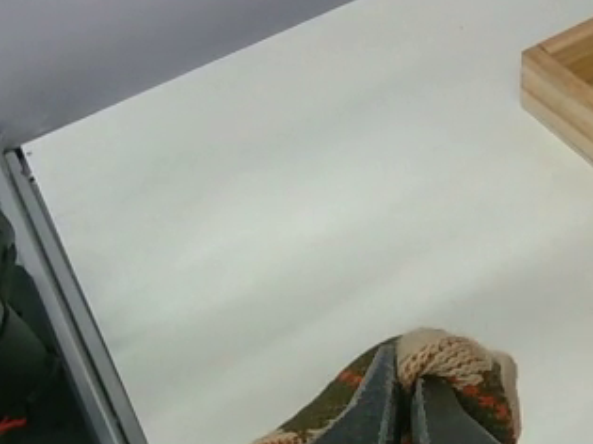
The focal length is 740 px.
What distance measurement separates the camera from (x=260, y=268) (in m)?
0.530

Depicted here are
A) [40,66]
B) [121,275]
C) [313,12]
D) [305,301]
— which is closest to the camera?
[305,301]

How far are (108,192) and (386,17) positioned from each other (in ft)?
0.998

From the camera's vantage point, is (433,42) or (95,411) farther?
(433,42)

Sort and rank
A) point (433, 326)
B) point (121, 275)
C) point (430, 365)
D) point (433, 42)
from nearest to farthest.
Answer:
point (430, 365), point (433, 326), point (121, 275), point (433, 42)

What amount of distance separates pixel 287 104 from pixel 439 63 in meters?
0.138

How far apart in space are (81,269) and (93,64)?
25.6 centimetres

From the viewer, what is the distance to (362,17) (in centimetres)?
71.6

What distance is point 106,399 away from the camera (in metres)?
0.487

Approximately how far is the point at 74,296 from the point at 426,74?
1.104ft

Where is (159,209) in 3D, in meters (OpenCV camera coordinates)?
(-0.104, -0.009, 0.594)

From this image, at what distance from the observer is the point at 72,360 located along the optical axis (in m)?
0.506

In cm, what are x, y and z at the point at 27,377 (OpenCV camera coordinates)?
(-15.9, 9.4, 46.5)

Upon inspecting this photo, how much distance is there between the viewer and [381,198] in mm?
550

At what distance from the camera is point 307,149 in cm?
60.3

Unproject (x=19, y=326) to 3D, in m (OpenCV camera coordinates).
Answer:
(-0.158, 0.061, 0.452)

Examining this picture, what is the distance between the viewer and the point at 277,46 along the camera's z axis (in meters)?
0.712

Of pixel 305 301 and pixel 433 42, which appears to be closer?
pixel 305 301

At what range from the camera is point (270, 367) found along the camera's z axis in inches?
18.60

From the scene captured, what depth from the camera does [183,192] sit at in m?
0.601

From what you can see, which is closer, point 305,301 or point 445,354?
point 445,354

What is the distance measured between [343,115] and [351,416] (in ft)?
1.745

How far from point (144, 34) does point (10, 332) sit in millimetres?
389
